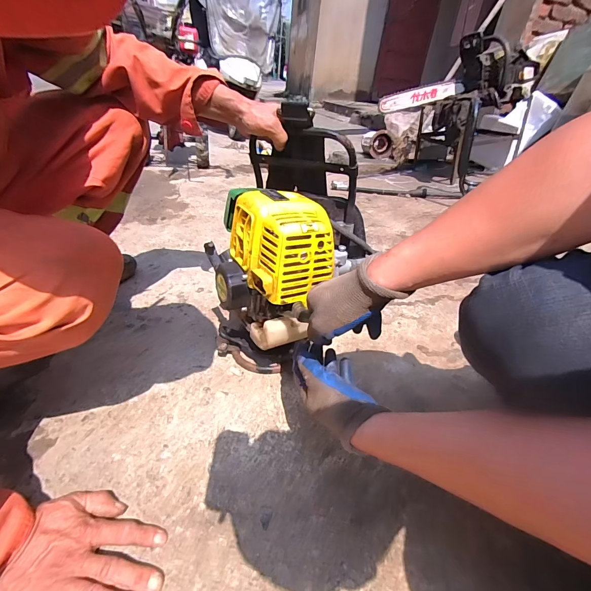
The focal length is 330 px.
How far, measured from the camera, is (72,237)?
329mm

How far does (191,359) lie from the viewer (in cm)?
63.4

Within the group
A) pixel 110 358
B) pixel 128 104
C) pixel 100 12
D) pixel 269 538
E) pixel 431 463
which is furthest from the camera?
pixel 110 358

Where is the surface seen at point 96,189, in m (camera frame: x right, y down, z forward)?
(-0.340, -0.181, 0.559)

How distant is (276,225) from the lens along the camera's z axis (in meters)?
0.444

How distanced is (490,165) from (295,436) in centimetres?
190.8

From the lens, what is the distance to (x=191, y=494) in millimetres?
436

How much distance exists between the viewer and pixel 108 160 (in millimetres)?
550

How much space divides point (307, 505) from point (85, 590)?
25.0 cm

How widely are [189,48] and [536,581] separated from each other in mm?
2436

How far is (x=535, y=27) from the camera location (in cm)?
173.7

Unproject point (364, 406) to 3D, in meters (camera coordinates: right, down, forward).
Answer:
(0.078, 0.125, 0.367)

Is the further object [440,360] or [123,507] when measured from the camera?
[440,360]

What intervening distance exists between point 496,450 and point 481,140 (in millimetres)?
1814

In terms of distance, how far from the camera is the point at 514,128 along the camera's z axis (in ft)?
5.440

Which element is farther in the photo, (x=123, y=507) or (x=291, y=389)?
(x=291, y=389)

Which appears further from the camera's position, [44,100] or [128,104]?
[128,104]

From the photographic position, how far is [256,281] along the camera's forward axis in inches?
19.30

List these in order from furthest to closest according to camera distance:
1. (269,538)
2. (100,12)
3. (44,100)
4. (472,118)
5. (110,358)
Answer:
(472,118)
(110,358)
(44,100)
(269,538)
(100,12)

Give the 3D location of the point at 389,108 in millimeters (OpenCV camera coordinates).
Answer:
(442, -881, 1540)

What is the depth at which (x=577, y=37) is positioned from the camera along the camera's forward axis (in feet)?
5.593

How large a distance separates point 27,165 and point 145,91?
0.211 meters

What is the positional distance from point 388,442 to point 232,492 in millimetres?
245
